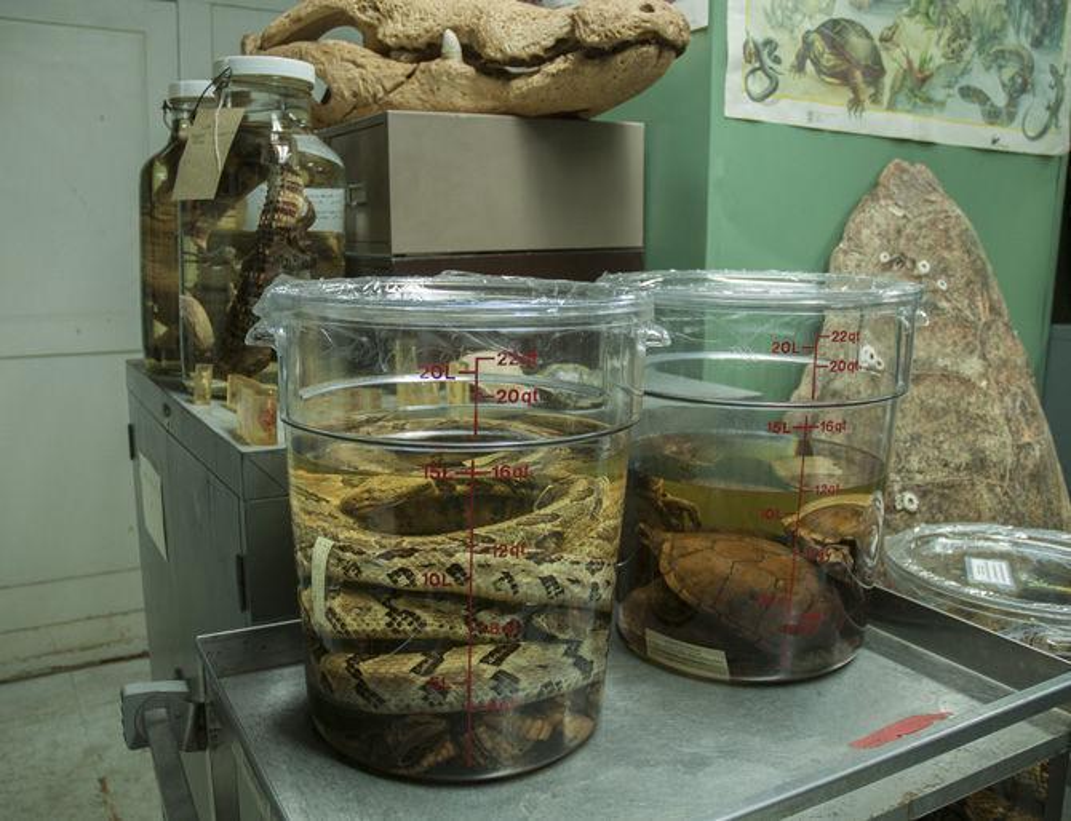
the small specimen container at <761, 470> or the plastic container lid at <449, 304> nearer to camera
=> the plastic container lid
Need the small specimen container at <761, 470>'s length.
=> 0.39 metres
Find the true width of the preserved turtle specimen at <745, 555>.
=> 0.24 metres
